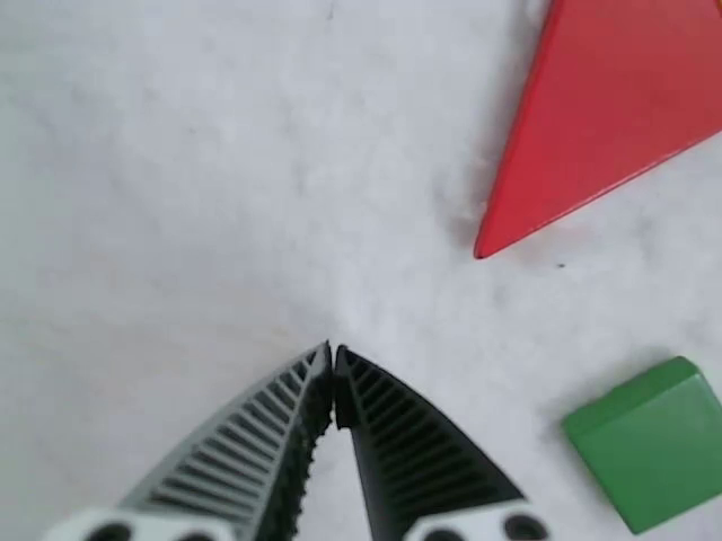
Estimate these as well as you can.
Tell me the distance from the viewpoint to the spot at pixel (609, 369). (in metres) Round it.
0.13 metres
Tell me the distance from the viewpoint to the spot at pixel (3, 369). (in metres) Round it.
0.14 metres
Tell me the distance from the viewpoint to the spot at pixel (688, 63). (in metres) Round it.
0.10 metres
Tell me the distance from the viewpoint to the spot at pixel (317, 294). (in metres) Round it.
0.13 metres
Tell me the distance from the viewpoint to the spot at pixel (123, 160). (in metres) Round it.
0.13 metres
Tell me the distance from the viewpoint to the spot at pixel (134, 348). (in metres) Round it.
0.14 metres
